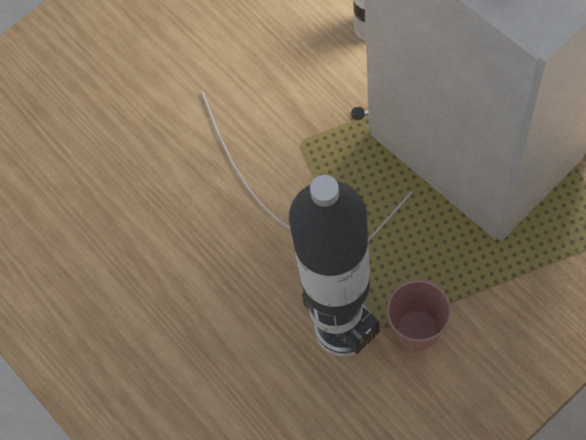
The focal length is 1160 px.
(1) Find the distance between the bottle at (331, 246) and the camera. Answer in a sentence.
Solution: The bottle at (331, 246) appears at a camera distance of 1.28 meters.
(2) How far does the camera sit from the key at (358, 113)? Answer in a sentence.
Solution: By my estimate, the key at (358, 113) is 1.83 meters from the camera.
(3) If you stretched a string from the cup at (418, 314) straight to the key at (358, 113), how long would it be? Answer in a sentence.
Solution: As the crow flies, the cup at (418, 314) to the key at (358, 113) is 0.34 meters.
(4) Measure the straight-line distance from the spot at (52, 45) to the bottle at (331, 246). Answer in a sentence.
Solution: The direct distance between the spot at (52, 45) and the bottle at (331, 246) works out to 0.84 meters.
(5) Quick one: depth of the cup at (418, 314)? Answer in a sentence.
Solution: The distance between the lens and the cup at (418, 314) is 1.69 meters.
